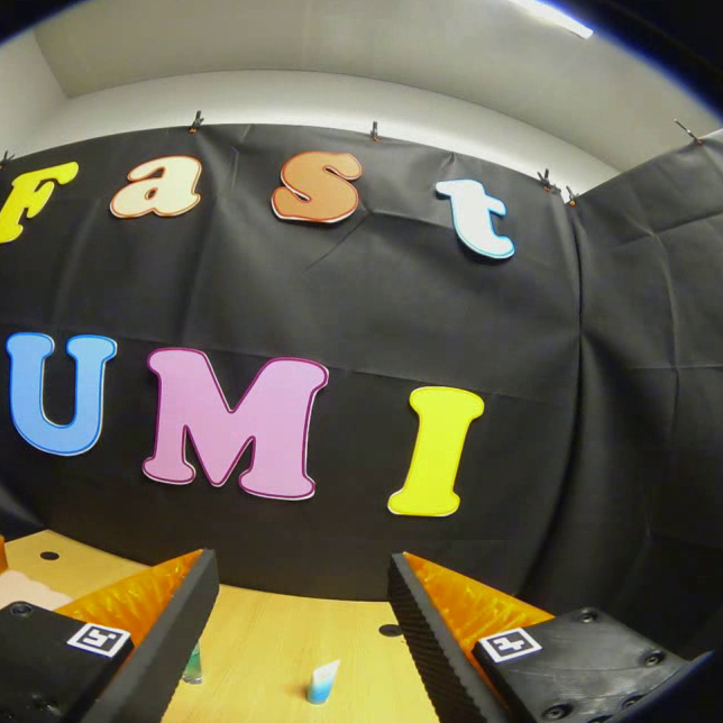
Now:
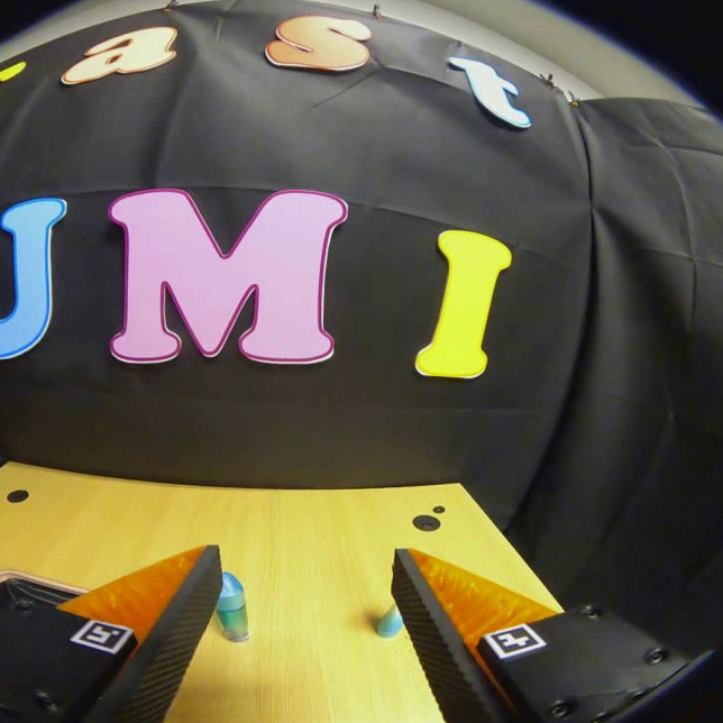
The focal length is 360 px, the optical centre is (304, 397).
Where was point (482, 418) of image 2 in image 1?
[457, 548]
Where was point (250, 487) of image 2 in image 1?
[243, 591]
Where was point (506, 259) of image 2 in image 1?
[479, 408]
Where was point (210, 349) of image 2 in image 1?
[216, 481]
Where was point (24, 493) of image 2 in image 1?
[55, 555]
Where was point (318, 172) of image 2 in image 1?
[307, 337]
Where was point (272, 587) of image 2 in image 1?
[231, 665]
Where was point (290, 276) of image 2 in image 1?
[280, 431]
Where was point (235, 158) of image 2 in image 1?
[242, 322]
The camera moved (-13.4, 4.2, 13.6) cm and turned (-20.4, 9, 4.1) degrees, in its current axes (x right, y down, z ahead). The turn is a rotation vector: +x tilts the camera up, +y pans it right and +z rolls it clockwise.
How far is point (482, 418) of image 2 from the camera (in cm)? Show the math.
Same point in image 1: (457, 548)
Lens distortion: too large to triangulate
Estimated depth ≈ 67.5 cm
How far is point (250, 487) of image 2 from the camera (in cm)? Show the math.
Same point in image 1: (243, 591)
Lens distortion: too large to triangulate
Estimated depth ≈ 71.4 cm
